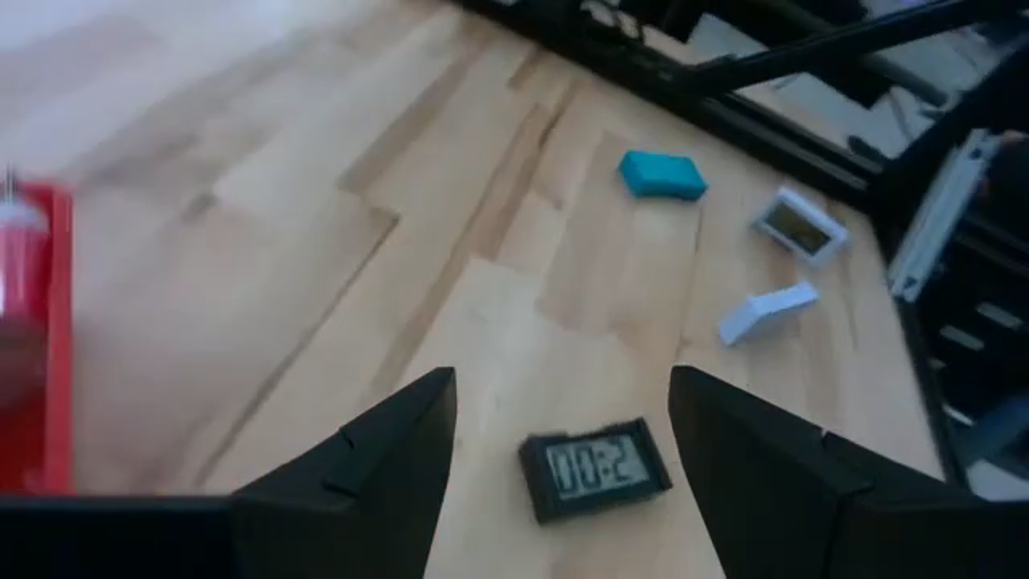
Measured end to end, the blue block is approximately 6.5 centimetres.
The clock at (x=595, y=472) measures 3.3 centimetres across.
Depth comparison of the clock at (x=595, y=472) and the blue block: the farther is the blue block.
